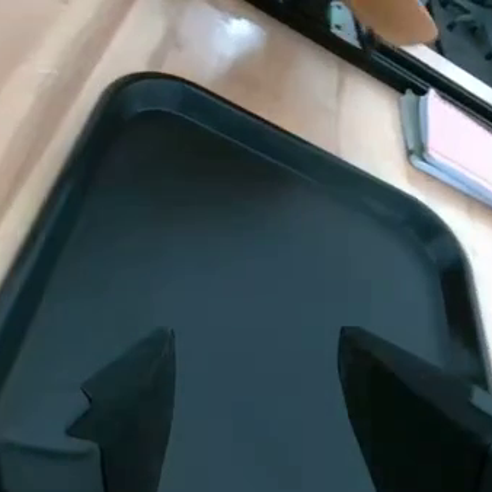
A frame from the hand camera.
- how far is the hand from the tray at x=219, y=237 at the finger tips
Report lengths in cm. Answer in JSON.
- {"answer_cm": 23.7}
